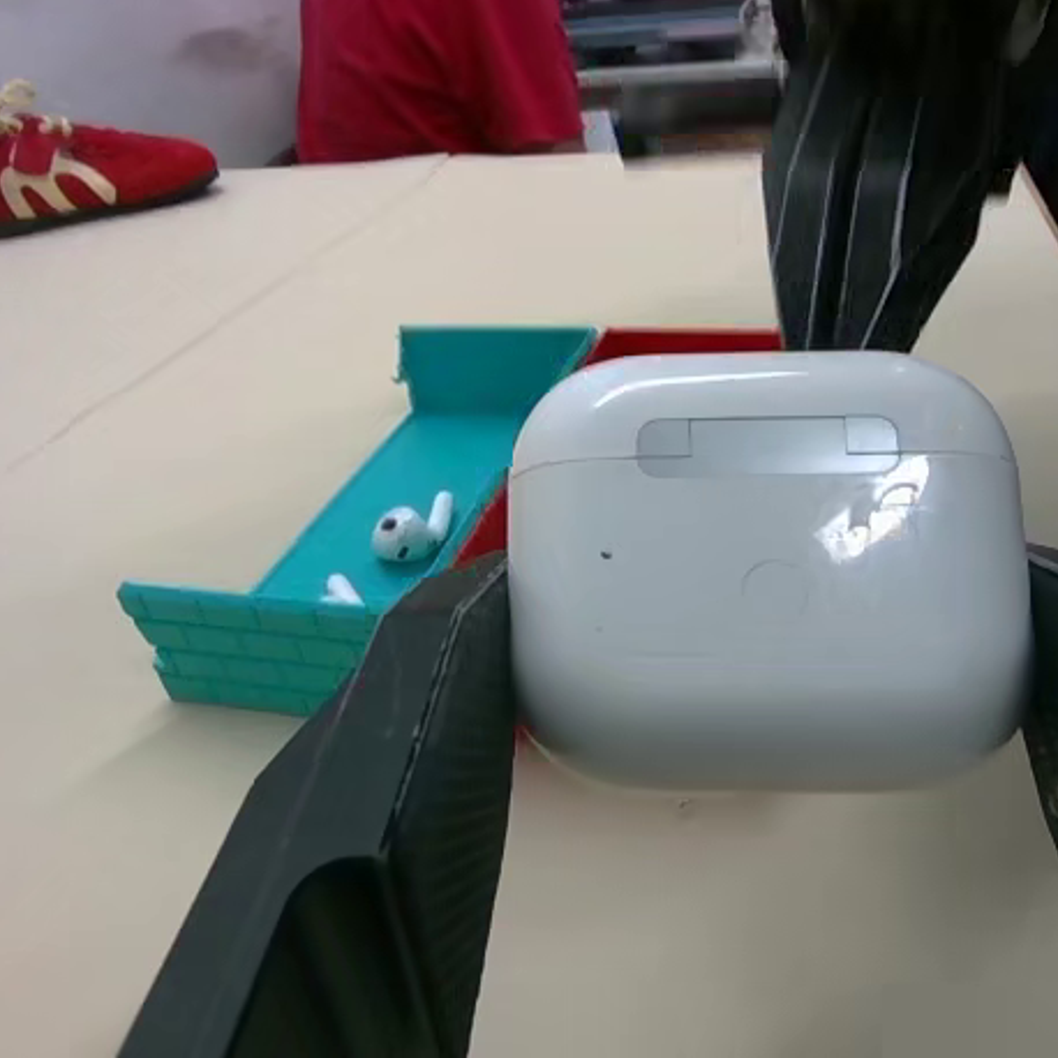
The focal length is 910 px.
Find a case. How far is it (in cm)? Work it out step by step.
Location: (770, 590)
Opposite edges: (511, 571), (1026, 571)
Apparent size = 1026 - 511 = 515 px
True size ~ 5.0 cm
Depth = focal length * true size / apparent size = 910 * 5.0 / 515 = 8.8 cm
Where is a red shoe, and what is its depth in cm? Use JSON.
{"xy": [17, 169], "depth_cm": 62.3}
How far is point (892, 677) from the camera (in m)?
0.081
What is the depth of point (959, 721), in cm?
8.3
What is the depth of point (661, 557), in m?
0.086
